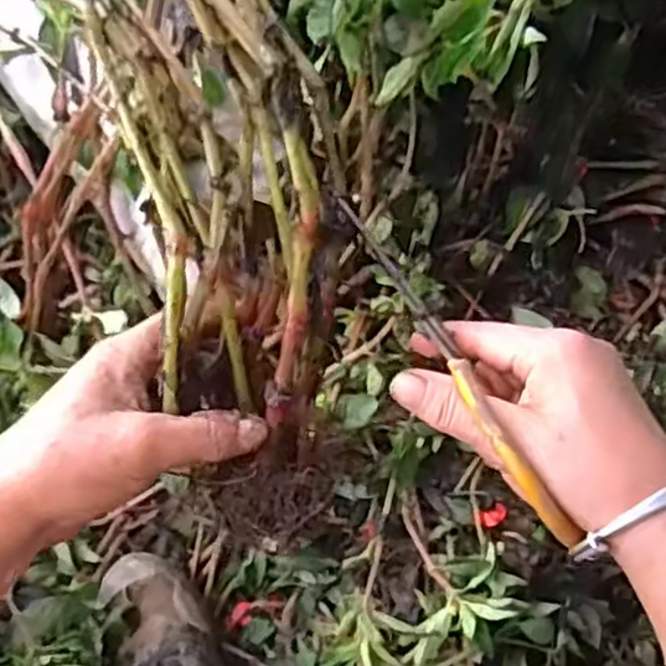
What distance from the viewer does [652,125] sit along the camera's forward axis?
75.5cm

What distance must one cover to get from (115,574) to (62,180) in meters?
0.338

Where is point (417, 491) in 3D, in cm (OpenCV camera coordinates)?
(7.6, 14.1, 71.0)

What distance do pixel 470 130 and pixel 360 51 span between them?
16.6 cm

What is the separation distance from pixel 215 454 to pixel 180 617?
0.409 metres

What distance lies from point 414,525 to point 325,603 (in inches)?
4.54

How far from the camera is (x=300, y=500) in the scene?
0.387 m

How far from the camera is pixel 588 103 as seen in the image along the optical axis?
0.687m

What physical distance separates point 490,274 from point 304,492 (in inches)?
16.24

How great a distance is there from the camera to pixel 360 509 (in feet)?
2.407

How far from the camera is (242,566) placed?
77.5 cm

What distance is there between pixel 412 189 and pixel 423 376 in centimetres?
39.4

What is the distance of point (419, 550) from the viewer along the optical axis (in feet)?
2.298

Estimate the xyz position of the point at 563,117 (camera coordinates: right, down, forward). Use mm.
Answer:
(194, -174, 700)

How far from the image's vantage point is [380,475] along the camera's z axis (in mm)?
723

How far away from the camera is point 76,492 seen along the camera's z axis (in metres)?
0.336

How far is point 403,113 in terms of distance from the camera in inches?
25.60

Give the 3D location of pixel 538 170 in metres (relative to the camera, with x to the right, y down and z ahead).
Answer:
(0.179, -0.135, 0.722)
